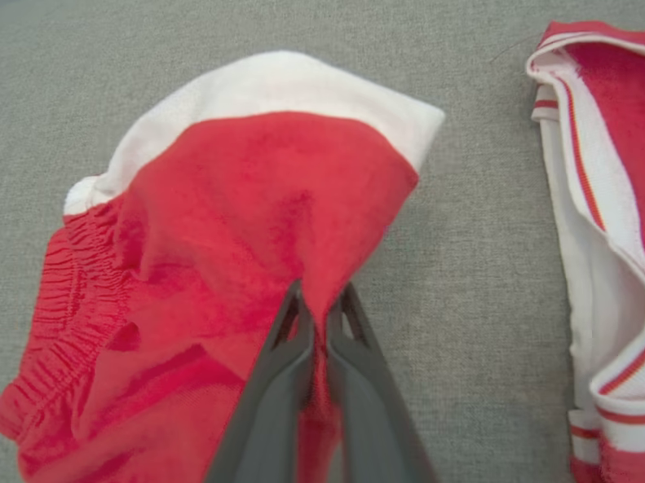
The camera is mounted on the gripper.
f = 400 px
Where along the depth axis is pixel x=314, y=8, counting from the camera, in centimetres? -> roughly 23.9 cm
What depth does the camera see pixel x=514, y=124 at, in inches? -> roughly 7.4 in
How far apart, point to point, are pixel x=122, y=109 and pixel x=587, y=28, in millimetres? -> roughly 239 mm
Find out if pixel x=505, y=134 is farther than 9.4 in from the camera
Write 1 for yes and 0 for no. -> 0
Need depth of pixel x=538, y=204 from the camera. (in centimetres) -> roughly 17.4 cm
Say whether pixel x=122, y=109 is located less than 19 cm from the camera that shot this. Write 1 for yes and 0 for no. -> 0
